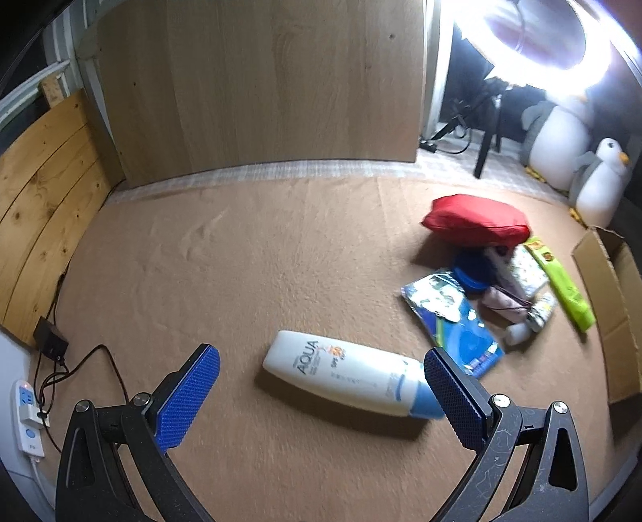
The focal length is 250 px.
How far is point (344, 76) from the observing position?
0.263 metres

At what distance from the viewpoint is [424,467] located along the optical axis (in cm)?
13.6

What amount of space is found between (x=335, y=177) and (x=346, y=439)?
31.2cm

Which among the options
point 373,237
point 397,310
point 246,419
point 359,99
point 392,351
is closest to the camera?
point 246,419

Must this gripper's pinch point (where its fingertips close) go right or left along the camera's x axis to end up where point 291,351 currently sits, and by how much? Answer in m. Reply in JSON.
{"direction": "left", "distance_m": 0.023}

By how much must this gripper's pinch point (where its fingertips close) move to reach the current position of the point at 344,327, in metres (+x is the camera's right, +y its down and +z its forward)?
(0.019, 0.011, 0.078)

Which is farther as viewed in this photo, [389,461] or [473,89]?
[473,89]

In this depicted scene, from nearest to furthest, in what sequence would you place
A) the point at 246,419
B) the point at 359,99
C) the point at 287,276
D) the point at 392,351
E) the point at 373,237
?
the point at 246,419 → the point at 392,351 → the point at 287,276 → the point at 373,237 → the point at 359,99

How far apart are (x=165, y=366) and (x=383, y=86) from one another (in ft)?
1.422

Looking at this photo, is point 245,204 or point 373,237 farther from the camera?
point 245,204

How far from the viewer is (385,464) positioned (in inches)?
5.60

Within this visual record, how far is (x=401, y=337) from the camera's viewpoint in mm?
201

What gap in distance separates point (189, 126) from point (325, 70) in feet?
0.760

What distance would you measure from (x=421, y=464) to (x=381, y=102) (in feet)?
1.386

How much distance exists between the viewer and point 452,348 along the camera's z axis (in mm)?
185

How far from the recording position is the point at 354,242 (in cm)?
26.0

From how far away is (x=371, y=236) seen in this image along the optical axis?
0.265 m

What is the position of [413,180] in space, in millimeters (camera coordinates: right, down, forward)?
(131, -135, 321)

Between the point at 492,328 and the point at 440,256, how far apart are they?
96mm

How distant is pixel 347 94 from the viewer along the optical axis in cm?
28.3

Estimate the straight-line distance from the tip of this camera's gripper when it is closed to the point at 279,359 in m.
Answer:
0.062

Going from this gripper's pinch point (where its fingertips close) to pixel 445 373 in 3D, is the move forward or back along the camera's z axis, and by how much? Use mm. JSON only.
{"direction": "back", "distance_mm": 46}

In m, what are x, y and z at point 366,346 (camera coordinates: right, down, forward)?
(0.033, 0.055, 0.179)

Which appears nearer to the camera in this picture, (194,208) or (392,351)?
(392,351)

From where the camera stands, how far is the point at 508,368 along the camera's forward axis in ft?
0.564

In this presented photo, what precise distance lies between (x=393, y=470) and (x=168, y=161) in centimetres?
52.9

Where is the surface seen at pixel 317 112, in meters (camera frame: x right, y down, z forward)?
(-0.008, -0.235, 0.305)
